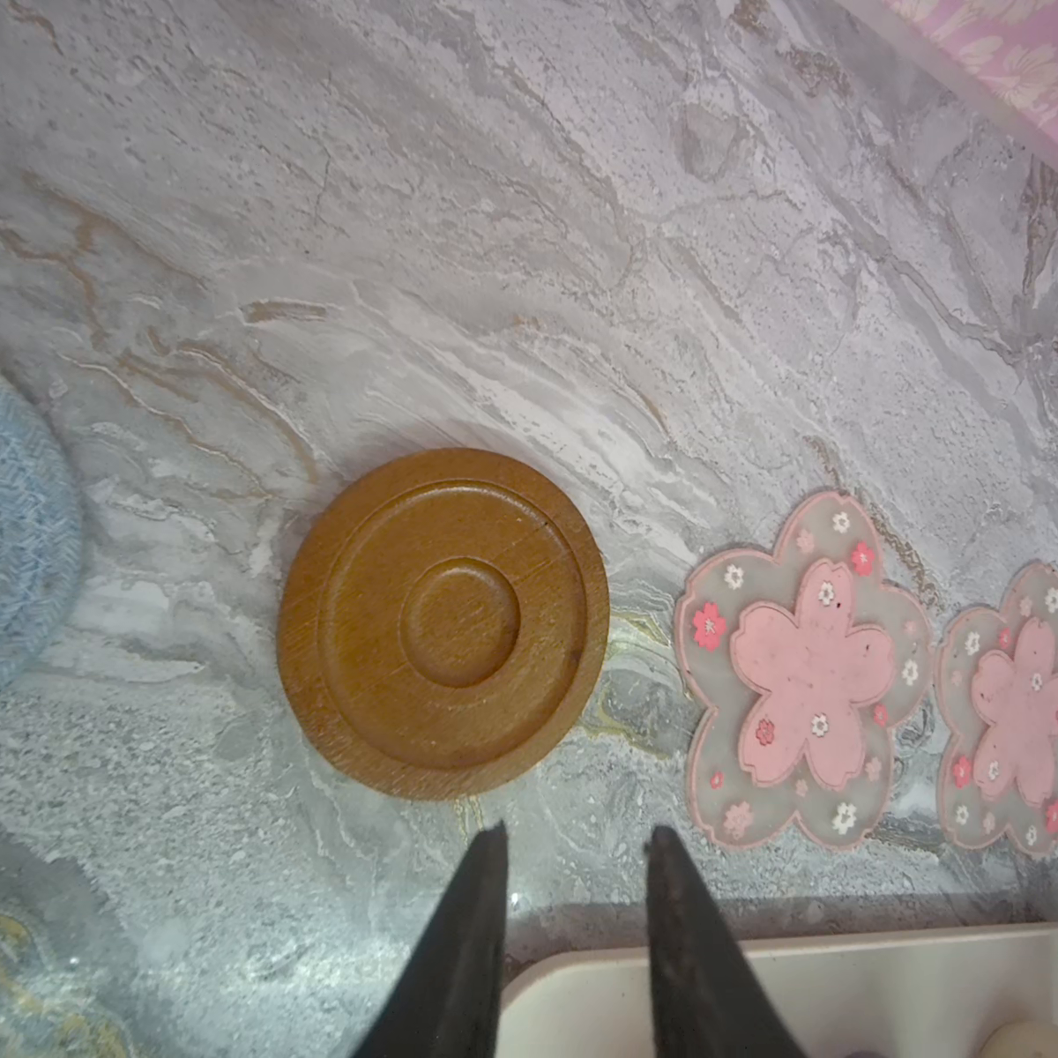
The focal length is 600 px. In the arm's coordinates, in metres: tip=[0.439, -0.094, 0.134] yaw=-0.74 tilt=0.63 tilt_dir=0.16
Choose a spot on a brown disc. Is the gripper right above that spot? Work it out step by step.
Brown disc: at (444, 622)
Going straight down, the gripper lands at: (430, 688)
Gap right in the image: about 0.005 m
Gap up in the image: about 0.020 m
Image right, in the arm's axes = (cos(yaw), sin(yaw)) = (cos(-0.74), sin(-0.74)) = (0.738, -0.674)
Image up, in the arm's axes = (-sin(yaw), cos(yaw)) = (0.674, 0.738)
Move = gap right * image right + gap up * image up = 0.005 * (0.738, -0.674) + 0.020 * (0.674, 0.738) = (0.017, 0.011) m
Target = tip + move = (0.439, -0.094) + (0.017, 0.011) = (0.456, -0.083) m
Distance to move = sqrt(0.017^2 + 0.011^2) = 0.02025 m
Lined up (within 0.02 m)? 0.02025 >= 0.02, so no
